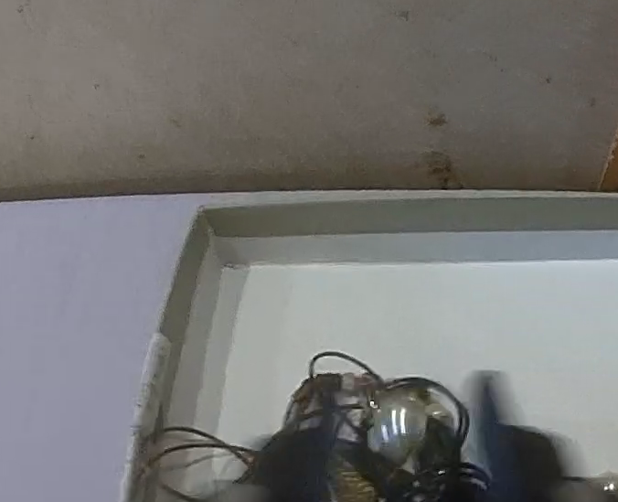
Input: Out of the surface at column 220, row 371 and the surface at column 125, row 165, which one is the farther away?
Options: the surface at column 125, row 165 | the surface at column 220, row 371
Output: the surface at column 125, row 165
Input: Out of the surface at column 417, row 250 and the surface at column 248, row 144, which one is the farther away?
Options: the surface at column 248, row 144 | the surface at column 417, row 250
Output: the surface at column 248, row 144
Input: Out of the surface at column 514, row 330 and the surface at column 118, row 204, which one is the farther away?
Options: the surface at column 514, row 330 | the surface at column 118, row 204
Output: the surface at column 118, row 204
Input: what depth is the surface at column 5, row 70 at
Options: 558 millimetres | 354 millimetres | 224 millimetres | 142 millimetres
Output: 224 millimetres
